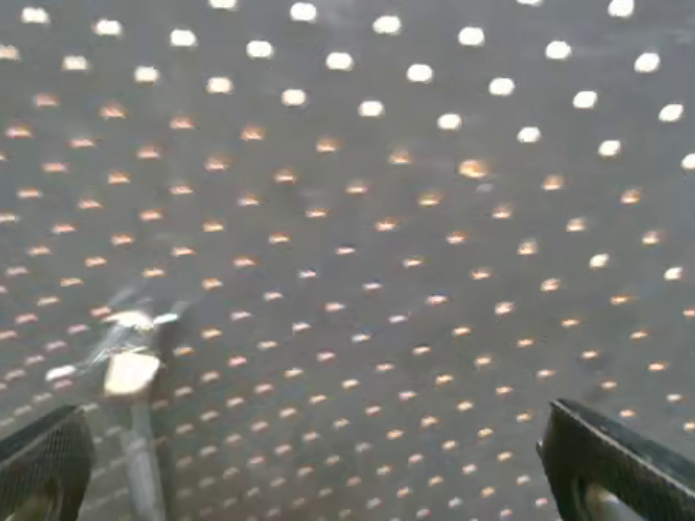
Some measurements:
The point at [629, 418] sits 21 cm from the camera.
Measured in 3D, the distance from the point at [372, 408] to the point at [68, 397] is 16 cm.
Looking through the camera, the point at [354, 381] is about 21 cm away.
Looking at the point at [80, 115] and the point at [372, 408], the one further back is the point at [372, 408].
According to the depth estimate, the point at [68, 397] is 23 cm from the camera.
